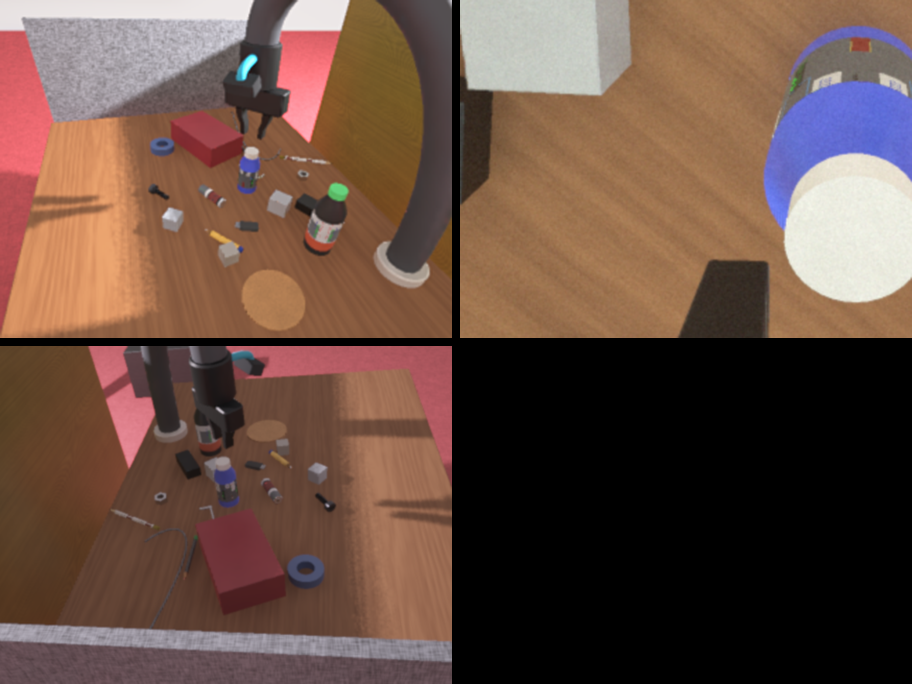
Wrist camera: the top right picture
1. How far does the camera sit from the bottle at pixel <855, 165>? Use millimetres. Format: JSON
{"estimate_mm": 179}
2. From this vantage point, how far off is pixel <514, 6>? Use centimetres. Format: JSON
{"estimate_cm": 24.7}
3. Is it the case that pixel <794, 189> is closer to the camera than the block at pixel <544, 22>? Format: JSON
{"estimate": true}
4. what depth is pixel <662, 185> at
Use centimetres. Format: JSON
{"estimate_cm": 30.1}
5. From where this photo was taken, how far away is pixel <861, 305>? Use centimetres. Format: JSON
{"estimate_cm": 30.4}
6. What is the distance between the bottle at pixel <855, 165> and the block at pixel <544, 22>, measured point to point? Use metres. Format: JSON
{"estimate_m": 0.110}
